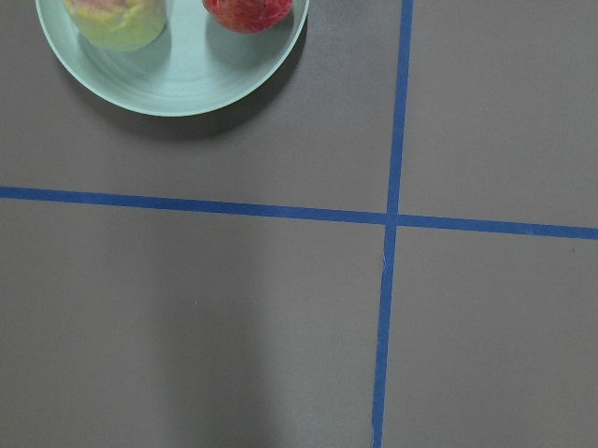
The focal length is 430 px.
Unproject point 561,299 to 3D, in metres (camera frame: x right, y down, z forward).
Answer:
(0.236, 0.069, 0.388)

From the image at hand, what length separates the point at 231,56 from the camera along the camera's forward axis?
376mm

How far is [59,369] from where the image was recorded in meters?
0.381

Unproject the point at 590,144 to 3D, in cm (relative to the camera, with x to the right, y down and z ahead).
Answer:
(26.4, -7.1, 38.8)

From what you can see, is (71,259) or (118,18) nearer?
(118,18)

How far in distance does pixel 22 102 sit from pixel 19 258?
0.138 m

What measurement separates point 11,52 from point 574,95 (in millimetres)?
505

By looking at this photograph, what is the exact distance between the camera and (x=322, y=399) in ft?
1.261

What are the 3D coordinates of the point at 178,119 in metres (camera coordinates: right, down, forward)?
(-0.107, -0.092, 0.383)

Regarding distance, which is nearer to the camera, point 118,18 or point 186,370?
point 118,18

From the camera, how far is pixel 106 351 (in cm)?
38.1

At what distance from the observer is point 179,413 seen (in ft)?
1.255

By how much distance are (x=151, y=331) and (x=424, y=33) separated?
361mm

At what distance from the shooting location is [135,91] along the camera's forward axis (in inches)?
14.44

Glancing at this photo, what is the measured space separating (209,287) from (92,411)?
152mm

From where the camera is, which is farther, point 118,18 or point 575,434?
point 575,434

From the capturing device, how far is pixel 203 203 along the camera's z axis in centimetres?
38.3

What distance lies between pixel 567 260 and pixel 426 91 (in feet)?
0.653

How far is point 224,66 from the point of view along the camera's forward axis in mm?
375

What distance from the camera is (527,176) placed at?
38.7cm

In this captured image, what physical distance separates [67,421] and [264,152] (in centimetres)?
29.6
